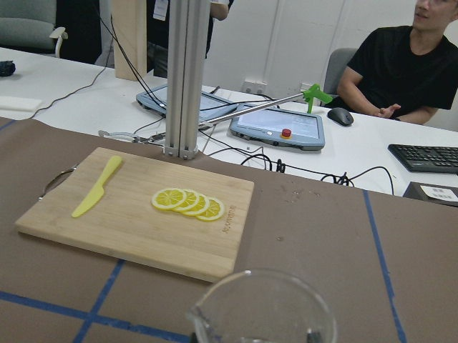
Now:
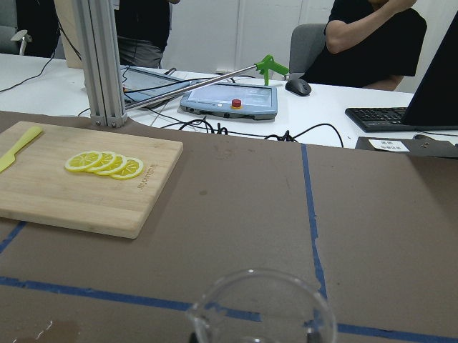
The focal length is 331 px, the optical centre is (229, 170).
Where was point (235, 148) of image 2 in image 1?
[300, 191]
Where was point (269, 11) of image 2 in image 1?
[303, 27]
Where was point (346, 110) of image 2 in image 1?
[389, 146]
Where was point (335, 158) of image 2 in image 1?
[396, 208]
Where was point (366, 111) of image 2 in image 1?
[409, 149]
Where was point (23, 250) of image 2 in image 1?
[128, 291]
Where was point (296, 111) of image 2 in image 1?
[341, 143]
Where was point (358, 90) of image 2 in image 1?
[398, 124]
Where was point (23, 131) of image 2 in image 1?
[105, 159]
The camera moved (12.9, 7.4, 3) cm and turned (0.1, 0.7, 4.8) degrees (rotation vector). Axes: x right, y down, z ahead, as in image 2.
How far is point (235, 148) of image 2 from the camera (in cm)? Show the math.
Match in image 1: (300, 191)
Lens distortion: small
With the camera's turn undone = (300, 191) rotated by (-0.1, -0.7, -4.8) degrees = (297, 186)
Disparity in x = 297 − 235 = 62 px
Pixels from centre = 297 − 229 = 68 px
Depth = (focal length × move right − pixels from centre × move ahead) ÷ disparity = (331 × 12.9 − 68 × 3) ÷ 62 = (4269.9 − 204) ÷ 62 = 4065.9 ÷ 62 = 65.6 cm
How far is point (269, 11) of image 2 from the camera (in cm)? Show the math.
Match in image 1: (303, 27)
Lens distortion: small
With the camera's turn undone = (303, 27) rotated by (-0.1, -0.7, -4.8) degrees = (287, 23)
Disparity in x = 287 − 269 = 18 px
Pixels from centre = 287 − 229 = 58 px
Depth = (focal length × move right − pixels from centre × move ahead) ÷ disparity = (331 × 12.9 − 58 × 3) ÷ 18 = (4269.9 − 174) ÷ 18 = 4095.9 ÷ 18 = 227.6 cm
